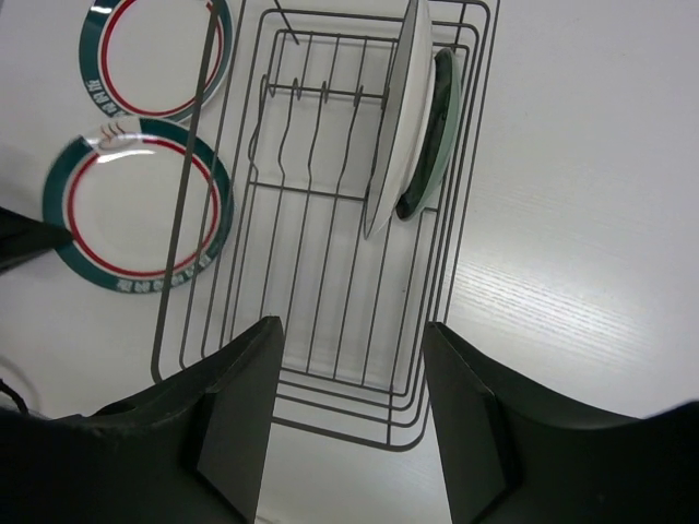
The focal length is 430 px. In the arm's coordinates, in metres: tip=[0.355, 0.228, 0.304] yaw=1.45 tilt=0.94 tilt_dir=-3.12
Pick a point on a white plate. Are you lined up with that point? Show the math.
White plate: pixel (411, 82)
Going straight down, the gripper lands at: (407, 307)
Gap right in the image ≈ 0.017 m
Gap up in the image ≈ 0.150 m
Image right, in the arm's axes = (cos(yaw), sin(yaw)) = (cos(1.45), sin(1.45)) = (0.121, 0.993)
Image up, in the arm's axes = (-sin(yaw), cos(yaw)) = (-0.993, 0.121)
Move = gap right × image right + gap up × image up = 0.017 × (0.121, 0.993) + 0.150 × (-0.993, 0.121) = (-0.147, 0.035) m
New position = tip + move = (0.355, 0.228) + (-0.147, 0.035) = (0.208, 0.263) m
Distance to move = √((-0.147)² + 0.035²) = 0.151 m
Lined up (within 0.02 m)? 0.151 ≥ 0.02, so no
